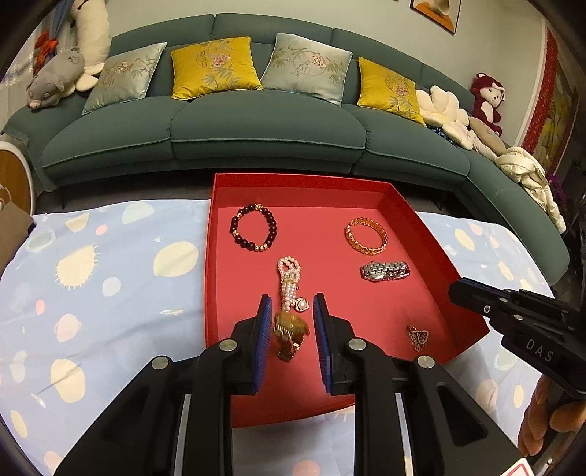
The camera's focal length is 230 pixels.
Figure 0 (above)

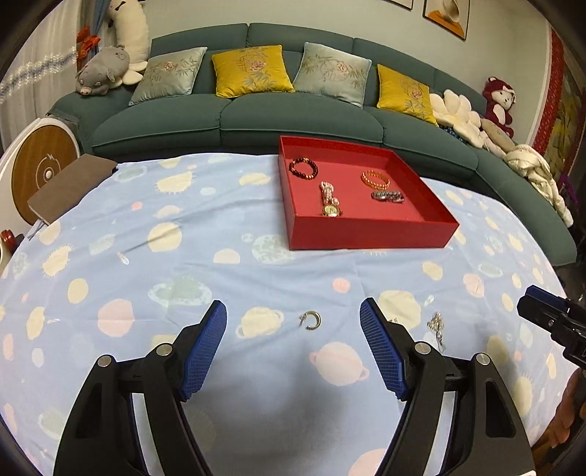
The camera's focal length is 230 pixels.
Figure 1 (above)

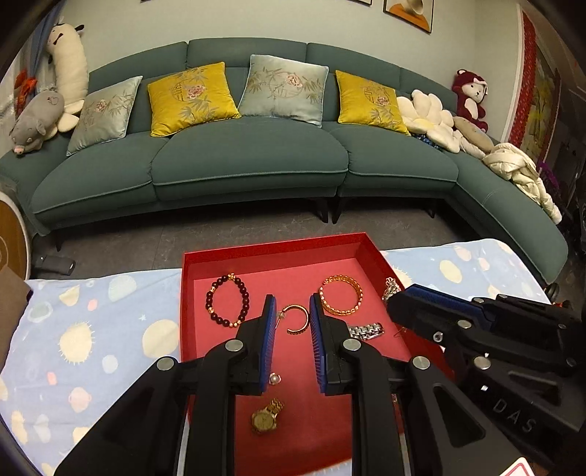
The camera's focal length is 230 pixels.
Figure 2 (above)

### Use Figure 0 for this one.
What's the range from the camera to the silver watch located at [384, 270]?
9 inches

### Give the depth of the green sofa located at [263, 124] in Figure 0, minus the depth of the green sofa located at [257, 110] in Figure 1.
-5 inches

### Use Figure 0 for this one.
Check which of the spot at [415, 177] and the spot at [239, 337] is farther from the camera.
the spot at [415, 177]

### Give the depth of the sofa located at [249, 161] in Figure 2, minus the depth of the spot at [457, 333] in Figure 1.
19 inches

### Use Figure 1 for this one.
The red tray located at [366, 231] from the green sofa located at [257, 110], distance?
32 inches

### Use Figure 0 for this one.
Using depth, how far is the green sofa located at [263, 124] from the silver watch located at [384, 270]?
25 inches

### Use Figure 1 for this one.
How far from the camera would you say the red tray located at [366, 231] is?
10 inches

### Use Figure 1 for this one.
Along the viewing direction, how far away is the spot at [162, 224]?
10 inches

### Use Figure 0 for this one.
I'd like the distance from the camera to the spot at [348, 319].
8 inches

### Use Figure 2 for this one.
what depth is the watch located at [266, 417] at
6 inches

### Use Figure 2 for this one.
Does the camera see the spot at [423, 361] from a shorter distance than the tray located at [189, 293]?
yes

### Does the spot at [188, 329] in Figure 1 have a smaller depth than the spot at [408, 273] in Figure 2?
yes

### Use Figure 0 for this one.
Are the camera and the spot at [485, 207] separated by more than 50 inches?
no

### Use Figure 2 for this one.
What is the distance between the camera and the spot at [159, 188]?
25 inches

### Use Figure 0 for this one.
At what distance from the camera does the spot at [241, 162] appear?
29 inches

